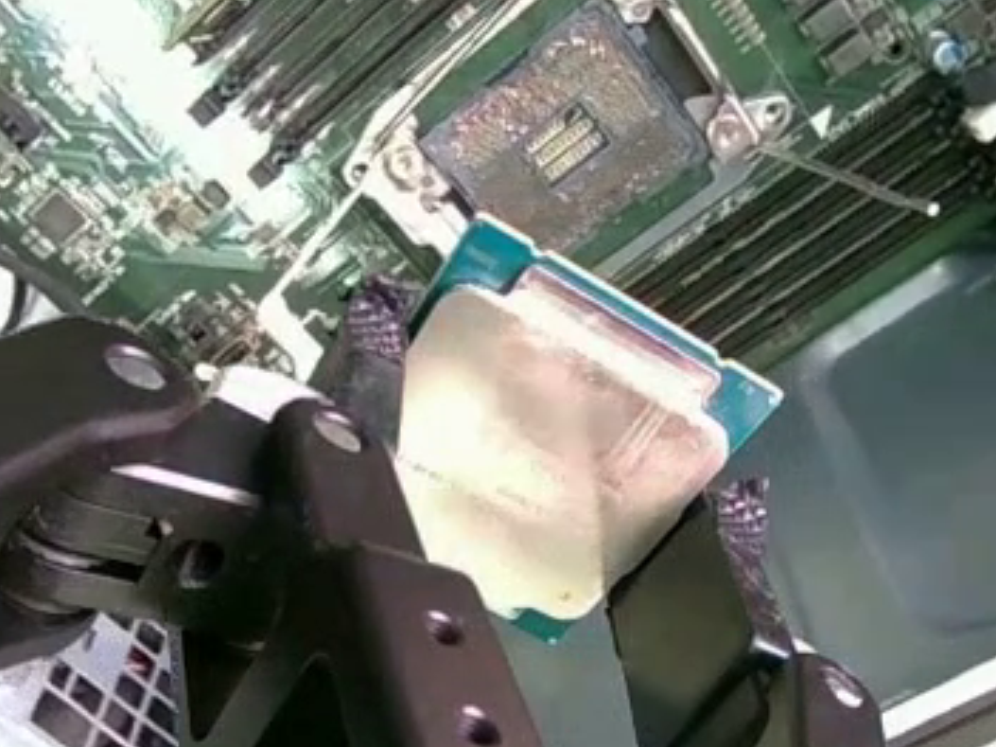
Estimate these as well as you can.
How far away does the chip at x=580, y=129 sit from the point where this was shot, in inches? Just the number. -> 11.5
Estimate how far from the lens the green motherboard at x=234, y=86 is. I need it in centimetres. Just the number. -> 28.2
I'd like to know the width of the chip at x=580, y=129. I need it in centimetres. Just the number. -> 5.7
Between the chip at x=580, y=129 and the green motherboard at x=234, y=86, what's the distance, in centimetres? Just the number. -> 8.9
